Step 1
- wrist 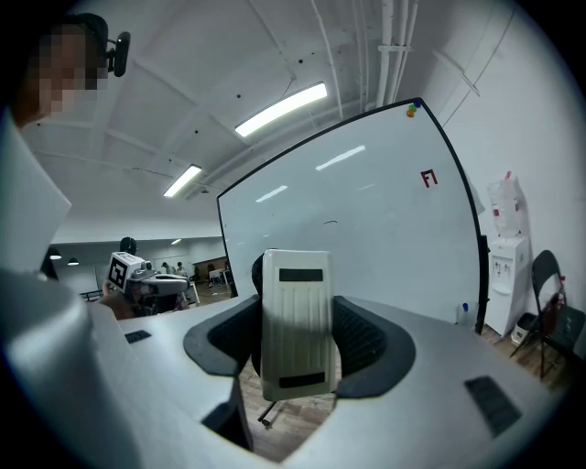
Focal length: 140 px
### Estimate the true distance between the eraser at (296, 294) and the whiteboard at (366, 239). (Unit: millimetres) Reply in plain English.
Between the eraser at (296, 294) and the whiteboard at (366, 239), the distance is 448 mm.

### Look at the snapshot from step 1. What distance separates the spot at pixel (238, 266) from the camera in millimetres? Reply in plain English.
The z-distance from the camera to the spot at pixel (238, 266) is 776 mm.

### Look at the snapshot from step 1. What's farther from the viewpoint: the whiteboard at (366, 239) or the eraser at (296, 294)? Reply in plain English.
Checking the whiteboard at (366, 239) against the eraser at (296, 294), the farther from the camera turns out to be the whiteboard.

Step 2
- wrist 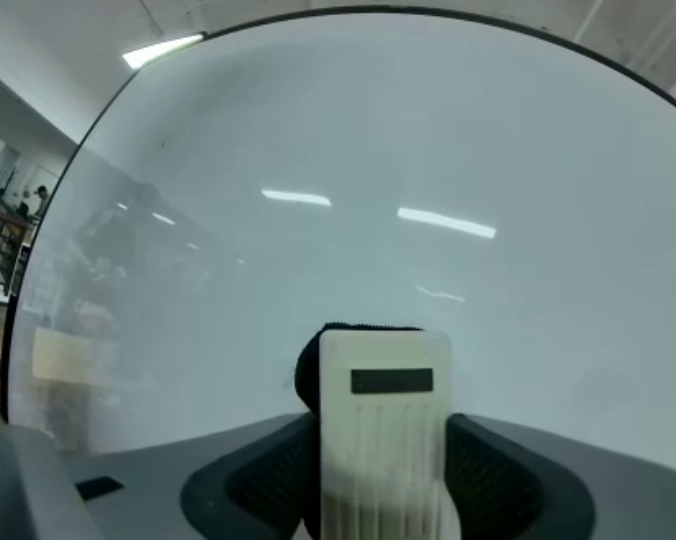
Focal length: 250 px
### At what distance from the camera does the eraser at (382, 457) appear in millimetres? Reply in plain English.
The eraser at (382, 457) is at a depth of 77 mm.

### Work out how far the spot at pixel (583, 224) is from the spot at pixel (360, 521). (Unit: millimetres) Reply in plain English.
From the spot at pixel (583, 224) to the spot at pixel (360, 521) it is 204 mm.

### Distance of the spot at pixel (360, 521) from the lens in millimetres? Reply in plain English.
From the look of it, the spot at pixel (360, 521) is 67 mm from the camera.

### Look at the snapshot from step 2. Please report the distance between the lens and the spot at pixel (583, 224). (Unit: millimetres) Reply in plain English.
From the look of it, the spot at pixel (583, 224) is 114 mm from the camera.

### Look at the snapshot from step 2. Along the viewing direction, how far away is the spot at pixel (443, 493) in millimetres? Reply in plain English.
From the look of it, the spot at pixel (443, 493) is 69 mm from the camera.

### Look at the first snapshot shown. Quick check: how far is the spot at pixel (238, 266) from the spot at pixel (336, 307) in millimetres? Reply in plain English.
Between the spot at pixel (238, 266) and the spot at pixel (336, 307), the distance is 796 mm.

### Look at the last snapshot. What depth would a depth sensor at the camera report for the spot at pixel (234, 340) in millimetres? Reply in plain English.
The depth at the spot at pixel (234, 340) is 145 mm.

